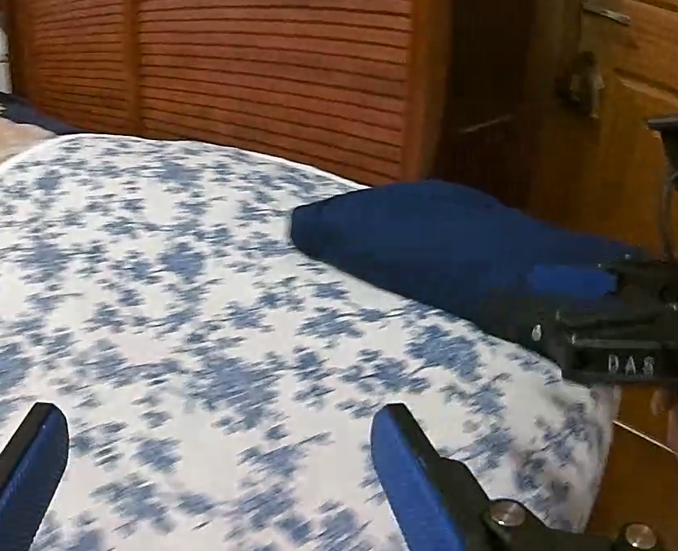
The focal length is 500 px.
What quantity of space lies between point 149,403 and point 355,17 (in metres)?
0.599

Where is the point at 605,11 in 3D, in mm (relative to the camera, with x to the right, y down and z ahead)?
(591, -531, 835)

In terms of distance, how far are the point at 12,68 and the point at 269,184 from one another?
131.3cm

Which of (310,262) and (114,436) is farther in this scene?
(310,262)

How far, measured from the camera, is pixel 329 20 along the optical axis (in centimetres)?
69.7

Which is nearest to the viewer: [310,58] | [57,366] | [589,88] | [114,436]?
[114,436]

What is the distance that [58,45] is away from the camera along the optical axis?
1.125 metres

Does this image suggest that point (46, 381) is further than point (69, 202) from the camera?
No

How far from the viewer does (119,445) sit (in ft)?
1.032

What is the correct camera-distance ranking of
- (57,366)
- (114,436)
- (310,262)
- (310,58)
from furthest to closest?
1. (310,58)
2. (310,262)
3. (57,366)
4. (114,436)

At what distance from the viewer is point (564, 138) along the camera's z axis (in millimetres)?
1009

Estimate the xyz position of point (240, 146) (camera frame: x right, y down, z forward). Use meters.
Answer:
(-0.176, -0.240, 0.895)

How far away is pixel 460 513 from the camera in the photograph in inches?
3.28

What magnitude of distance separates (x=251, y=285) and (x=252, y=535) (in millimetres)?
272

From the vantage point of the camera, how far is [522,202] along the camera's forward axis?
1.143 m

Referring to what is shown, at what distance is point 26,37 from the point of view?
3.989 feet

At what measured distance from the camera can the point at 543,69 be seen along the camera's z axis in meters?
0.967

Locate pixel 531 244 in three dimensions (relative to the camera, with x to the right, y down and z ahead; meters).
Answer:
(0.205, -0.032, 0.503)

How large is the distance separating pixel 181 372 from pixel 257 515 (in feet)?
0.504

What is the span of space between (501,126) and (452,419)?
28.75 inches

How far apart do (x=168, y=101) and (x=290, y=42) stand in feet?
1.134

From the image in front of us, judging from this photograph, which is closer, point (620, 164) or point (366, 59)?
point (366, 59)

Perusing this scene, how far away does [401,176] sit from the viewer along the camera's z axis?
74.3 cm
